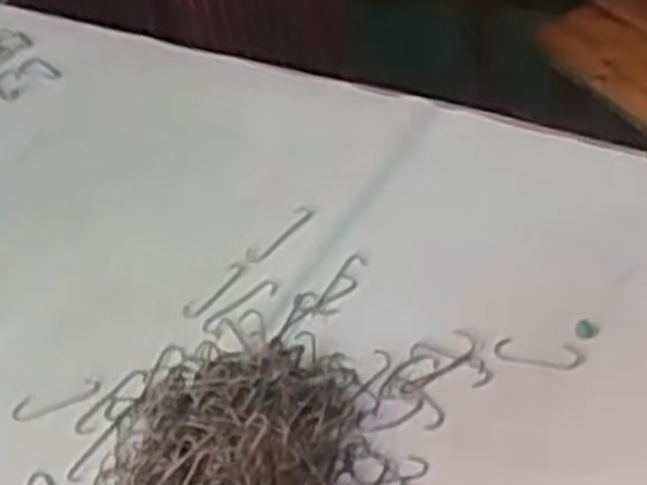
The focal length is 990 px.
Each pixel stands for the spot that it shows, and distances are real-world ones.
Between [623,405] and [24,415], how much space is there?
291 mm

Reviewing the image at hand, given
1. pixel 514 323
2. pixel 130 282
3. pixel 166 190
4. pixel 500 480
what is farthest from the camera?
pixel 166 190

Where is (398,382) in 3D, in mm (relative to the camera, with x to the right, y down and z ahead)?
(37, 67, 476)

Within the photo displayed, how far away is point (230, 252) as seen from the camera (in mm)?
570

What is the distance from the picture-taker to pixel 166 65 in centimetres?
69.5

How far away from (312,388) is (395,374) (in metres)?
0.042

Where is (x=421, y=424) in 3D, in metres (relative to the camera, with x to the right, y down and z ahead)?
(0.046, 0.084, 0.457)

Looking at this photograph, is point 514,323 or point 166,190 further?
point 166,190

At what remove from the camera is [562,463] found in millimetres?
436

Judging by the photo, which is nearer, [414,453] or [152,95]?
[414,453]

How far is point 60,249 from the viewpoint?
0.602m

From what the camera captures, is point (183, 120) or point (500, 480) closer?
point (500, 480)

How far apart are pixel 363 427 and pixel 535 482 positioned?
0.083 meters

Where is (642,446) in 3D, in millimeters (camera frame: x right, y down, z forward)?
(145, 93, 436)

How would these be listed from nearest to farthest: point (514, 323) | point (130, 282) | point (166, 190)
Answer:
point (514, 323)
point (130, 282)
point (166, 190)

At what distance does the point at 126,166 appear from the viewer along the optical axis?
2.162 feet

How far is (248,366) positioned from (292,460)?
0.059m

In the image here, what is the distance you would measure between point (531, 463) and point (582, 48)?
1.862ft

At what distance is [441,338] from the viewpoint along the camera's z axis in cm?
48.1

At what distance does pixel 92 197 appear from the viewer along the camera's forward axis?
0.642 meters

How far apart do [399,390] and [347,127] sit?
0.219 metres

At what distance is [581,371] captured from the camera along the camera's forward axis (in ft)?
1.516

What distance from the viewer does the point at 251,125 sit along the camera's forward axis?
0.662 metres
